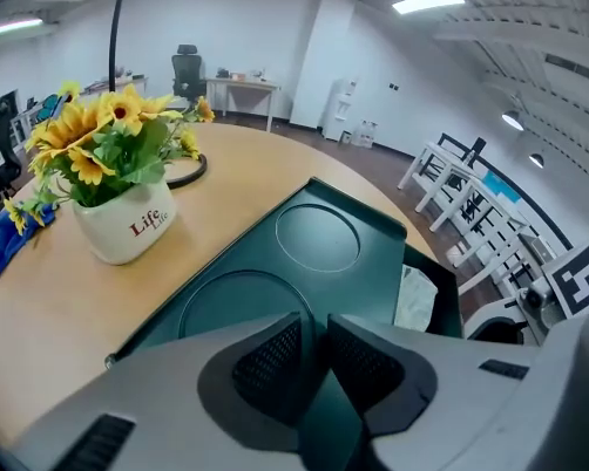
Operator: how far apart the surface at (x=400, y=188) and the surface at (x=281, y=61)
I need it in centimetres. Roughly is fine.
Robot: 315 centimetres.
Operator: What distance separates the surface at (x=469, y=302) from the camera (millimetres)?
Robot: 1154 millimetres.
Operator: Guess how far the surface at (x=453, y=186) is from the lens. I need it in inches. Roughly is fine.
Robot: 79 inches.
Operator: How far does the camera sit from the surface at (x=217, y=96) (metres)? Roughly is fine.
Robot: 2.75 metres.
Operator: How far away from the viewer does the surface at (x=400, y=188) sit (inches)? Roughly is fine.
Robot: 88 inches.
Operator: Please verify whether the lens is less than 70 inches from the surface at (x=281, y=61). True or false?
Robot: False.
